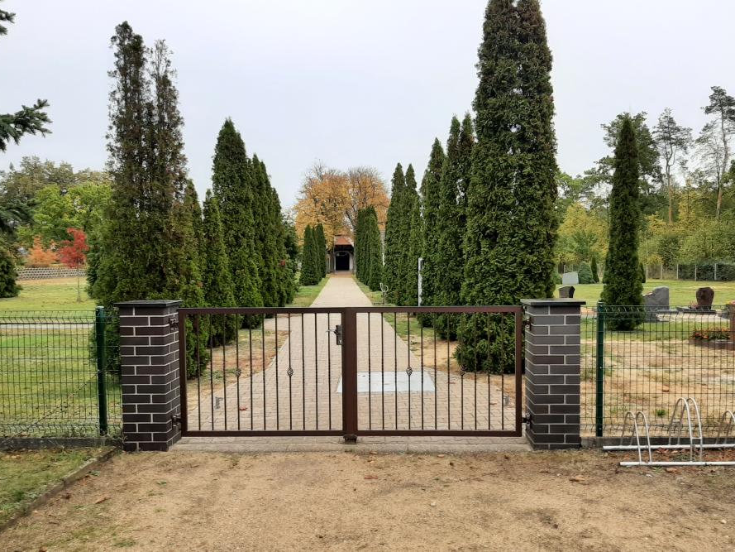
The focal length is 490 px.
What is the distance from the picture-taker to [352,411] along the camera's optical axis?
473 cm

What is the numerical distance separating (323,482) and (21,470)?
8.40ft

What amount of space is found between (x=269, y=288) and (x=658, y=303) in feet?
43.3

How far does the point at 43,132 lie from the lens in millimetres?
3997

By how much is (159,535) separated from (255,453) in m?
1.47

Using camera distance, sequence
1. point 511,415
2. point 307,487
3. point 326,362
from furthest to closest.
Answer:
point 326,362, point 511,415, point 307,487

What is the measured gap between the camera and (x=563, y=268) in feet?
179

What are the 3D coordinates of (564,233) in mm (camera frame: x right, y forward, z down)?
(18528, 46453, -3965)

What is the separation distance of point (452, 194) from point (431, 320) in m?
3.95

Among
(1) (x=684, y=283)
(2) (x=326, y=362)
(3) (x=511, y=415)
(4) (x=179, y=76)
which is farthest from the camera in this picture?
(1) (x=684, y=283)

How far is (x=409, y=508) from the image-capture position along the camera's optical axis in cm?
344

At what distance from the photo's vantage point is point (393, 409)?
6.04 metres

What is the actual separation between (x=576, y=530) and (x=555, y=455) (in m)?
1.33

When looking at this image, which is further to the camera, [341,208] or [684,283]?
[341,208]

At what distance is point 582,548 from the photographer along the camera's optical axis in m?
2.92

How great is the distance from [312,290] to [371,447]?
91.7ft

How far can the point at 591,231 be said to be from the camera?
44.7m

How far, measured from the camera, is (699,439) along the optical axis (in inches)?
184

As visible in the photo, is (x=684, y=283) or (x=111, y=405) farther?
(x=684, y=283)

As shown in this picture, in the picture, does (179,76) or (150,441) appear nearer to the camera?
(150,441)

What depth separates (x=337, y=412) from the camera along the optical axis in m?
6.01

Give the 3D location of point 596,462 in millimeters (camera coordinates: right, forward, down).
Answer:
(1978, 4260, 1607)

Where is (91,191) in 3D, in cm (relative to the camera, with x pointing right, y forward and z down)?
(-2616, 4677, -798)
